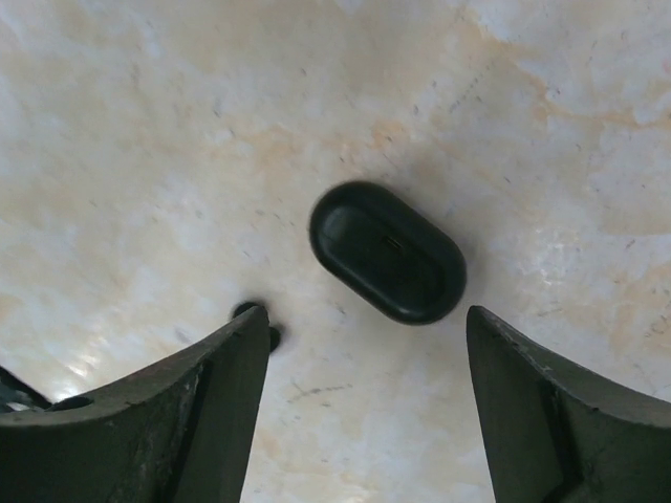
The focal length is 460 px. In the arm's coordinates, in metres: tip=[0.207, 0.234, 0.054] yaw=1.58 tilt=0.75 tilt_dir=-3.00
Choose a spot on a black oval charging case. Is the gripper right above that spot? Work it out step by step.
Black oval charging case: pixel (384, 250)
Spot straight below the gripper: (378, 298)
Error right in the image ≈ 0.003 m
Error up in the image ≈ 0.019 m
Image right, in the arm's axes = (cos(yaw), sin(yaw)) = (cos(1.58), sin(1.58)) = (-0.009, 1.000)
Image up, in the arm's axes = (-sin(yaw), cos(yaw)) = (-1.000, -0.009)
Move = error right × image right + error up × image up = 0.003 × (-0.009, 1.000) + 0.019 × (-1.000, -0.009) = (-0.019, 0.003) m
Target = tip + move = (0.207, 0.234) + (-0.019, 0.003) = (0.188, 0.237) m
Length of the move = √((-0.019)² + 0.003²) = 0.019 m
Lined up (within 0.02 m)? 0.019 < 0.02, so yes
